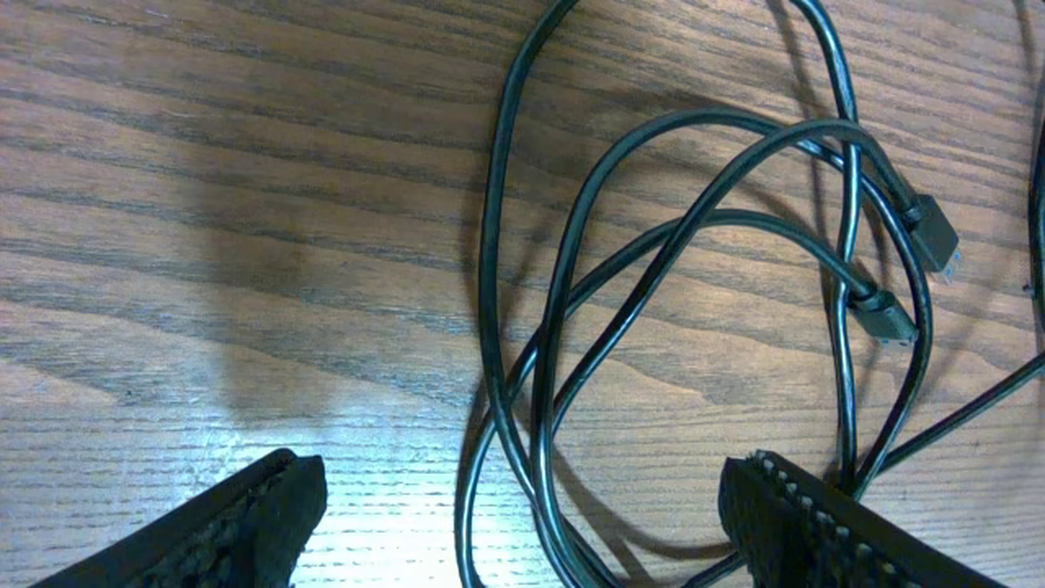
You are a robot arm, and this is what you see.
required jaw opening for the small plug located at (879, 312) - 1.3 cm.
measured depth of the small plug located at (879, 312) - 17.5 cm.
